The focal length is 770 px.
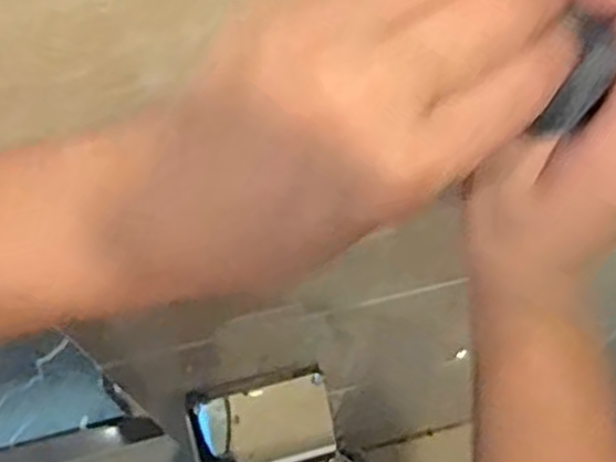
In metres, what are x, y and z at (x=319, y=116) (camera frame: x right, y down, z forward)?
(0.003, -0.029, 0.194)

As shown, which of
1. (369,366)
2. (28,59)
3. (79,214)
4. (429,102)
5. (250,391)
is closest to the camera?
(429,102)

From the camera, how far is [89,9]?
254mm

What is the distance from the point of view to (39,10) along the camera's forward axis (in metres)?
0.249

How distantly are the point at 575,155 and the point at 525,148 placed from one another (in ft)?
0.058

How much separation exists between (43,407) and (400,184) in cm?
67.0

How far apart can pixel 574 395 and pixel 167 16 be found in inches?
7.67

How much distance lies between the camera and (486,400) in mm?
297

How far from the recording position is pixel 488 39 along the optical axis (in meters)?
0.190

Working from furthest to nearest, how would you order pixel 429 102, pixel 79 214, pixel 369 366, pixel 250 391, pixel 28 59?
pixel 369 366 > pixel 250 391 > pixel 28 59 > pixel 79 214 > pixel 429 102

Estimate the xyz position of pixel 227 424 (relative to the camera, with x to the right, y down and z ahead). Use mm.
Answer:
(-74, 178, 717)

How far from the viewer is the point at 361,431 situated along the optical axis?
115.5 centimetres

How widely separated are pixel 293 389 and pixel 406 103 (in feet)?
1.842

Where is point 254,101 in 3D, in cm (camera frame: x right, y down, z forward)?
(-1.3, -3.3, 19.9)

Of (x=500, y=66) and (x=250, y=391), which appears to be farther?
(x=250, y=391)

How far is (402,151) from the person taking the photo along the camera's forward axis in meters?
0.192

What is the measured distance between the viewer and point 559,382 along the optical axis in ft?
0.900

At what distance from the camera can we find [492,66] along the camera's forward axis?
19.1 centimetres

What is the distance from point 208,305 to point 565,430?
48.6 cm

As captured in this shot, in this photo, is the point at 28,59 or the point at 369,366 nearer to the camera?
the point at 28,59

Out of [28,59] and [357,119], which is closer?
[357,119]

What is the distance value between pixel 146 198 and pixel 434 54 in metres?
0.091

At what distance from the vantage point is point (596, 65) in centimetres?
22.6
